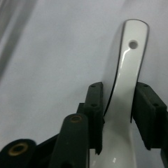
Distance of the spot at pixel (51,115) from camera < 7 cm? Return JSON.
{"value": false}

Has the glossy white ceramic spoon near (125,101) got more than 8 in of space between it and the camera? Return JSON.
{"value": false}

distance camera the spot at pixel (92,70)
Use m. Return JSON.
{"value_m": 0.11}

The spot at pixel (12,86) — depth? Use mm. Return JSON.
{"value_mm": 119}

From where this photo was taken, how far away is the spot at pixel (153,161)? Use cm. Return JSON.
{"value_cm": 10}

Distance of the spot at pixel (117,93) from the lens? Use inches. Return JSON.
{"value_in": 3}

